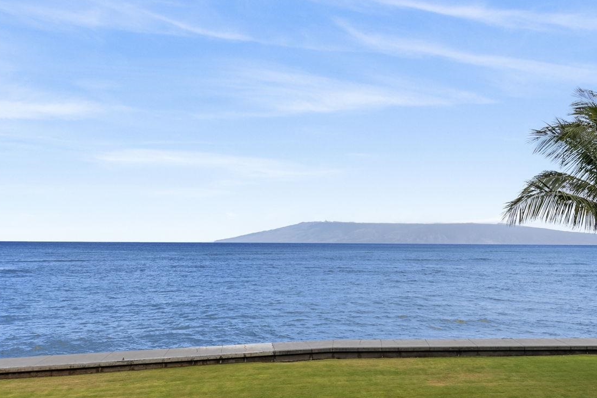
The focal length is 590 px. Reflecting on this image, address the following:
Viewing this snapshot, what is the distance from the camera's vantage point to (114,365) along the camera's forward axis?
15046mm

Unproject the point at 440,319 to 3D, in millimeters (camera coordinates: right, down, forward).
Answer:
(9774, 8320, 38856)

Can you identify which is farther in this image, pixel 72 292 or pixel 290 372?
pixel 72 292

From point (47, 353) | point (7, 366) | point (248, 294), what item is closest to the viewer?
point (7, 366)

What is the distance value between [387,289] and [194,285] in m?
22.9

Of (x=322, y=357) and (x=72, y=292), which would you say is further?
(x=72, y=292)

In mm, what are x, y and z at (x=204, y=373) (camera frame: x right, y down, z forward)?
(-2147, 4152, 14326)

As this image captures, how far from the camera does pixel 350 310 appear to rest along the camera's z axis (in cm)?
4544

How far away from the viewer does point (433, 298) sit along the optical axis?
53.3m

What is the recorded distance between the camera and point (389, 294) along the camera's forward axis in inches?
2310

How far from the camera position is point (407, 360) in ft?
49.1

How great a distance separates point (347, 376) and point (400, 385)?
1554 millimetres

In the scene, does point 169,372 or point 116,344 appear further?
point 116,344

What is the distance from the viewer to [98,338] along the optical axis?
34634 mm

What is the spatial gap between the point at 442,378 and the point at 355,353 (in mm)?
3472

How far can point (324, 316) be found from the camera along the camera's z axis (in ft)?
138

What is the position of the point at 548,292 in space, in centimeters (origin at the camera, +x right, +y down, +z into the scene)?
(2640, 999, 5833)

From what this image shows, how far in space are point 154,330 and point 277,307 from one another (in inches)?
526

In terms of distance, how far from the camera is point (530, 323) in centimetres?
3649

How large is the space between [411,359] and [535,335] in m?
19.6

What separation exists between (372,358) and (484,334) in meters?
19.5

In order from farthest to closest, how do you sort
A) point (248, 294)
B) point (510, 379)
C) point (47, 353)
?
point (248, 294)
point (47, 353)
point (510, 379)

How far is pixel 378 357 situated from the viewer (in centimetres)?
1552
